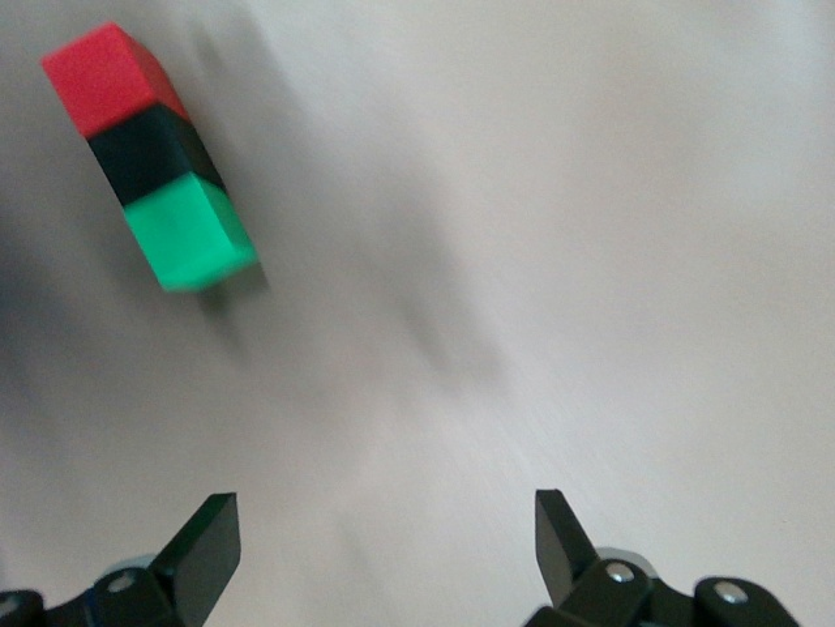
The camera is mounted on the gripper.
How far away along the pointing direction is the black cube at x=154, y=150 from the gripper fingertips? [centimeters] Roughly 5.6 centimeters.
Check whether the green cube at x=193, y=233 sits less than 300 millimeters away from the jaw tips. Yes.
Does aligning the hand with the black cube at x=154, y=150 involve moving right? No.
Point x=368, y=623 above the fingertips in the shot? No.
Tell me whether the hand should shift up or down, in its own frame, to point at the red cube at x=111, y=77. Up.
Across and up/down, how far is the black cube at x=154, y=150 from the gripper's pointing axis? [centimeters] 9.7 centimeters left, 12.1 centimeters up.
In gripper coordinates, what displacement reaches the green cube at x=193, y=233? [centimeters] 8.2 centimeters left, 8.8 centimeters up, 5.4 centimeters forward.
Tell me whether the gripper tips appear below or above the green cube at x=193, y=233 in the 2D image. Below.
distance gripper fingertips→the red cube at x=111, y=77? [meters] Roughly 0.198 meters.
